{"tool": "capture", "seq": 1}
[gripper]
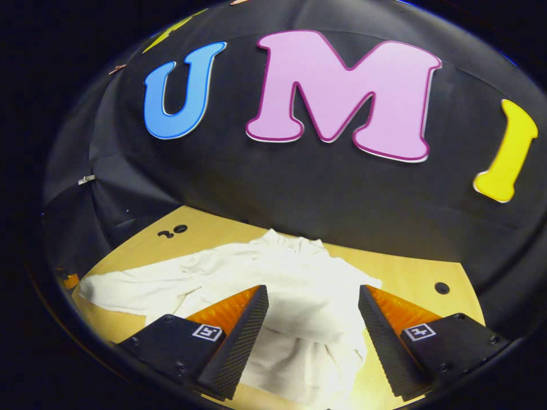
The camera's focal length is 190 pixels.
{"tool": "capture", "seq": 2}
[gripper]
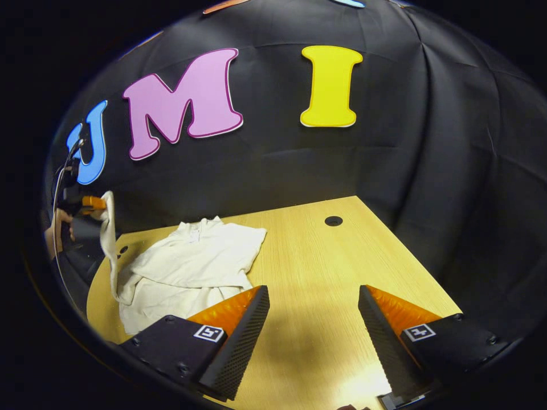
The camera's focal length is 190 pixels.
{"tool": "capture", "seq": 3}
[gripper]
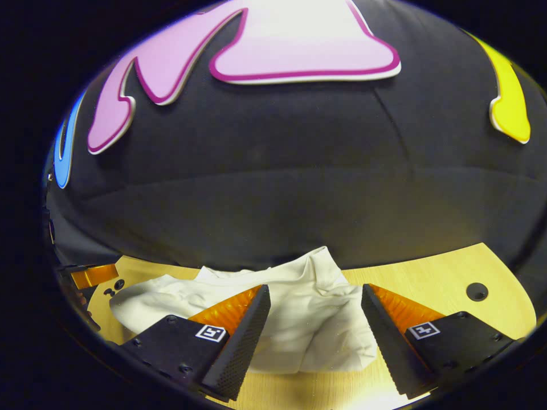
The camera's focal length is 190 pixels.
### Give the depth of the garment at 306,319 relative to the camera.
around 8.8 inches

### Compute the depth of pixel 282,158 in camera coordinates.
around 7.4 inches

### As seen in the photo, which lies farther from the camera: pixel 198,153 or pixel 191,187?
pixel 191,187

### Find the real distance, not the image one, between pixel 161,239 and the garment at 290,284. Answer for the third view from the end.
around 19.1 inches

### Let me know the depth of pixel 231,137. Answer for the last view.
around 7.0 inches

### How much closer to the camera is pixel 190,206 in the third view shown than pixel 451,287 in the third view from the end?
1.9 inches

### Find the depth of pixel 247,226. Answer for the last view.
around 10.2 inches

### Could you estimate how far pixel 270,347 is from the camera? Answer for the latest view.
around 7.4 inches

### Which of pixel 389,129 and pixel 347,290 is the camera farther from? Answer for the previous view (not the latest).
pixel 389,129

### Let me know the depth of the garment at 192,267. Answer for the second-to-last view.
around 17.7 inches

